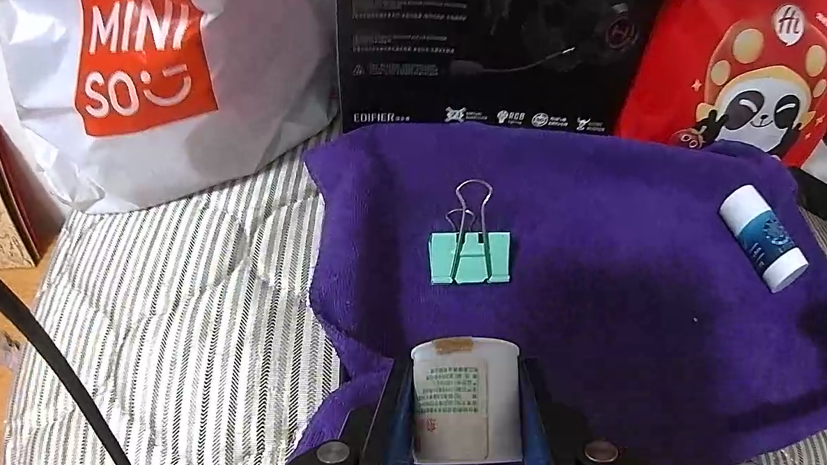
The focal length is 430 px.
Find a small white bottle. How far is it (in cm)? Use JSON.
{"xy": [464, 405], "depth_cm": 9.7}
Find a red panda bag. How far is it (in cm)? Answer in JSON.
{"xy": [771, 8], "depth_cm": 20.3}
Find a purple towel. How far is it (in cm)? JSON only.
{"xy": [611, 280], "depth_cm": 23.8}
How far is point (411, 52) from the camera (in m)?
0.245
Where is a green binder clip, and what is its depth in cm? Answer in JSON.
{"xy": [469, 256], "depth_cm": 21.9}
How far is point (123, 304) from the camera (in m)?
0.194
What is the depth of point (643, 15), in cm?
23.1
